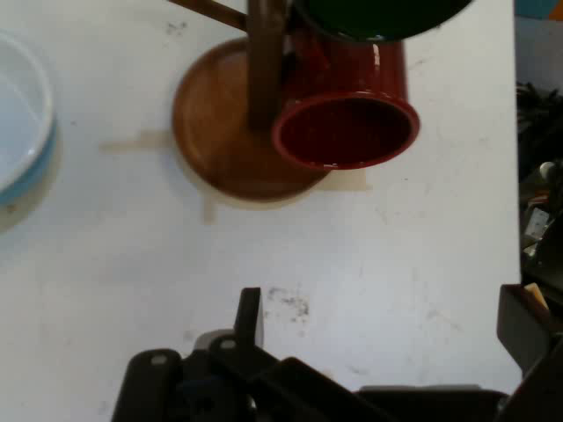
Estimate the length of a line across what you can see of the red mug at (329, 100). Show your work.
Physical size ≈ 8.7 cm
Opposite edges: (283, 93), (417, 114)
Size in the image = sqrt((417 - 283)^2 + (114 - 93)^2) = 136 px
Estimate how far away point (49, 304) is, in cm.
41.6
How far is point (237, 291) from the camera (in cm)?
42.1
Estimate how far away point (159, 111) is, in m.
0.46
